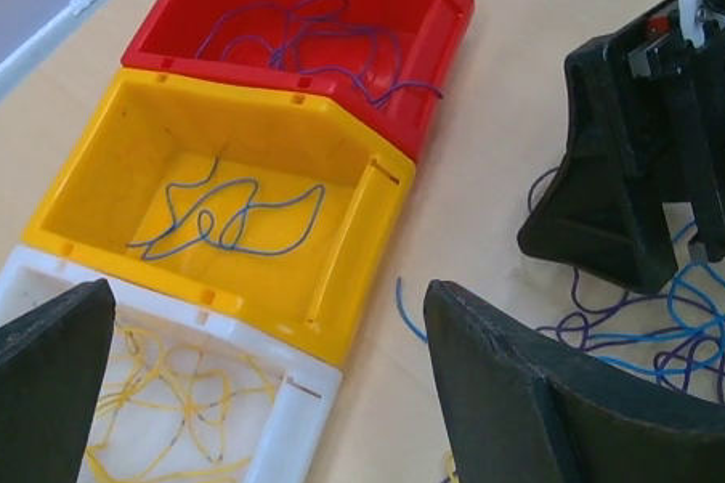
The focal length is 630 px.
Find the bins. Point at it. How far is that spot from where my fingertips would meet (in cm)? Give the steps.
Where the fingertips would meet: at (267, 292), depth ≈ 14.9 cm
Bins: at (364, 217), depth ≈ 32.7 cm
Forward = object depth - fingertip depth = 32.7 - 14.9 = 17.8 cm
Right of the fingertips ≈ 4.4 cm
Down from the fingertips ≈ -2.0 cm
Distance = sqrt(forward^2 + right^2 + down^2) = sqrt(17.8^2 + 4.4^2 + (-2.0)^2) = 18.4 cm
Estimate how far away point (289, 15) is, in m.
0.438
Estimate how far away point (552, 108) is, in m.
0.372
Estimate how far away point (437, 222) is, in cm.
36.1
